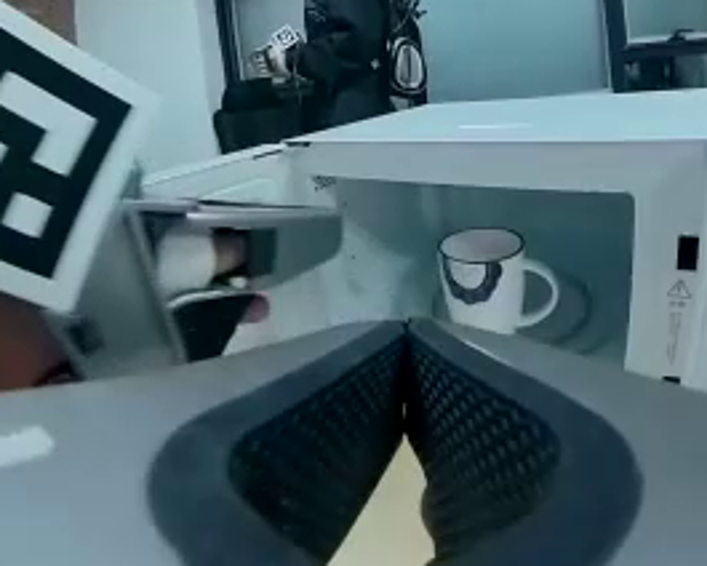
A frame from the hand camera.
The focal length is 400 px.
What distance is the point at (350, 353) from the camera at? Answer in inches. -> Somewhere near 4.0in.
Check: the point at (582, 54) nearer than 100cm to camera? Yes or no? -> no
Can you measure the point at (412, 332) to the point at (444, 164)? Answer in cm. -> I'd say 19.0cm.
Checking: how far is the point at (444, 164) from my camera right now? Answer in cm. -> I'd estimate 26.7cm.
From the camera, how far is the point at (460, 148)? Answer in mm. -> The point at (460, 148) sits about 251mm away.
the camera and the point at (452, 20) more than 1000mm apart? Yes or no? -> yes
